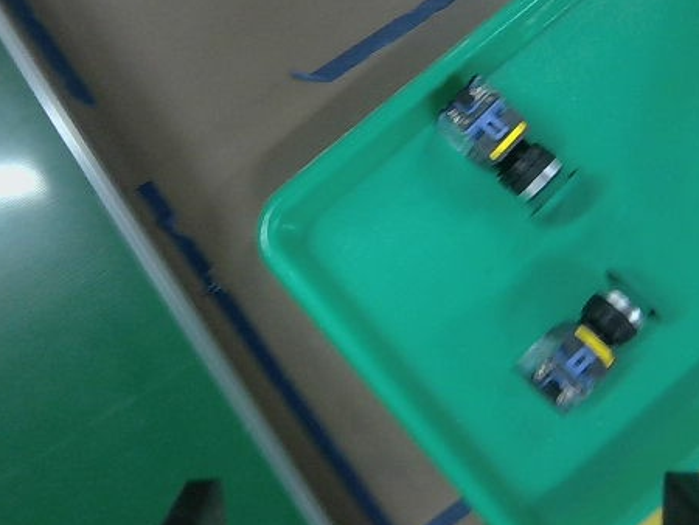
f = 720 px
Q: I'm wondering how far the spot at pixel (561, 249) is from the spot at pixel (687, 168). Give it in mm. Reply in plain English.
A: The distance from the spot at pixel (687, 168) to the spot at pixel (561, 249) is 84 millimeters.
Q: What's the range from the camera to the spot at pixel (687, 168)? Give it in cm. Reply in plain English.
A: The z-distance from the camera to the spot at pixel (687, 168) is 39.2 centimeters.
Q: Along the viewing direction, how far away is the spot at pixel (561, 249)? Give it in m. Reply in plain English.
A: In camera coordinates, the spot at pixel (561, 249) has a depth of 0.395 meters.
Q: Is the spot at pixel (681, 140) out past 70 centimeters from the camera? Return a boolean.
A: False
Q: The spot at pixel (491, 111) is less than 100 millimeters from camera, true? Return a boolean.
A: False
